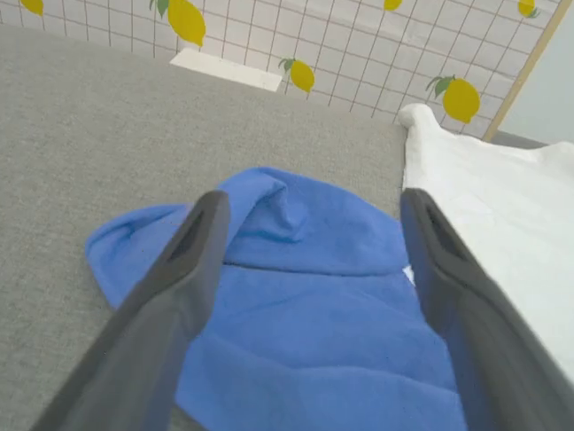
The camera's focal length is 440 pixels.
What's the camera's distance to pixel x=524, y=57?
78.3 cm

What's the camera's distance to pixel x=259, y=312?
20.5 cm

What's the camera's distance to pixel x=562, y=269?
28.6 cm

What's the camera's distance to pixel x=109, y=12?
85.1 cm

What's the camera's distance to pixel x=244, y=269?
22.2 cm

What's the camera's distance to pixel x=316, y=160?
31.2 cm

